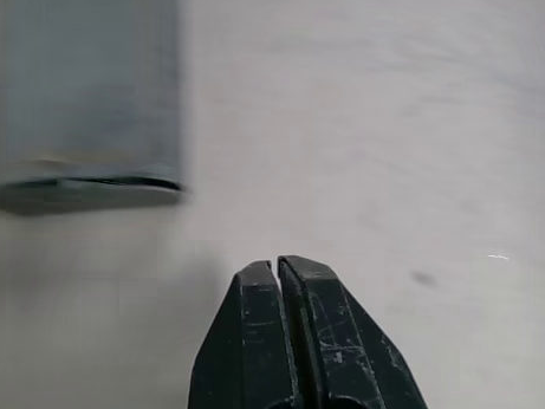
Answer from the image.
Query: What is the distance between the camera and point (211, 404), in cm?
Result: About 6.0cm from the camera.
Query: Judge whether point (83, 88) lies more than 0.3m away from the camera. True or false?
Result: False
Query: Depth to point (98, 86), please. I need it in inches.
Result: 5.1in, roughly.
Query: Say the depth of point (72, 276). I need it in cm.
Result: I'd say 13.0cm.
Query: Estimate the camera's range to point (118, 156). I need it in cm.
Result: It's roughly 12.7cm from the lens.
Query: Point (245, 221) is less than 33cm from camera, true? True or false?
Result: True
